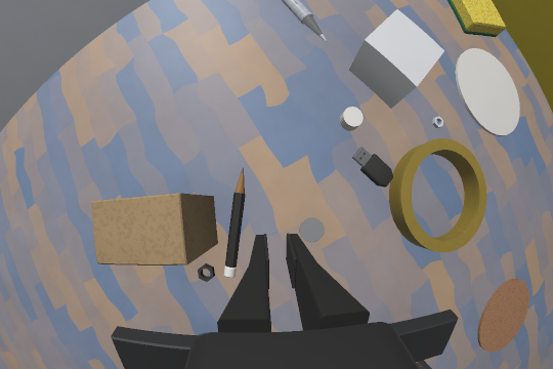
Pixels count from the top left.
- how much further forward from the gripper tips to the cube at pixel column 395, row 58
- 4.9 centimetres
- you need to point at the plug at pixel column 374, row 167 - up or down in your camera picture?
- Up
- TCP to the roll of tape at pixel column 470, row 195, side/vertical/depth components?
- 18.6 centimetres right; 1.3 centimetres up; 5.5 centimetres forward
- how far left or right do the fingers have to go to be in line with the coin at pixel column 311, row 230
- 3.4 centimetres right
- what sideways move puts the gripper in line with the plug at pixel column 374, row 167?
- 8.4 centimetres right
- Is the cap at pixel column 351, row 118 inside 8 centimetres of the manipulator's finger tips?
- No
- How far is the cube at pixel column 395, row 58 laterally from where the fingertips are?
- 9.2 centimetres right
